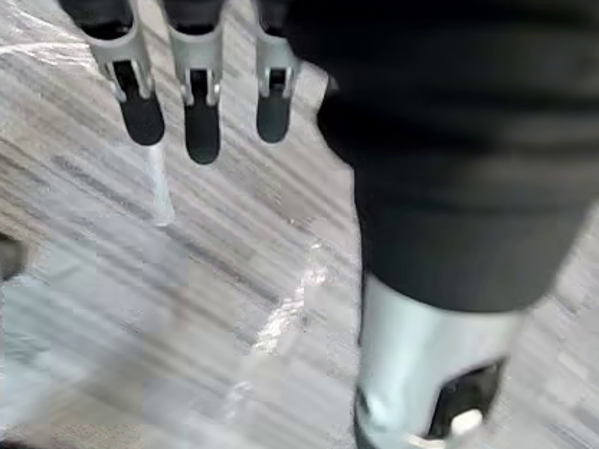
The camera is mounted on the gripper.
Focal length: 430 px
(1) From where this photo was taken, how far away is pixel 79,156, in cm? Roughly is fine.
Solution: 51 centimeters
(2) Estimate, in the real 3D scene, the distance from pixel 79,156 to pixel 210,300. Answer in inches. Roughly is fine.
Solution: 10 inches
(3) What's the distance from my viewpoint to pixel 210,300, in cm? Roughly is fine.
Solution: 59 centimeters
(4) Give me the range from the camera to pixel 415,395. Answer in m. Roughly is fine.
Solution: 0.08 meters
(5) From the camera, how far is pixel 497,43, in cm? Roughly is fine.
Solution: 5 centimeters
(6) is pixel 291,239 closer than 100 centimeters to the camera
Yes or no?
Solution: yes
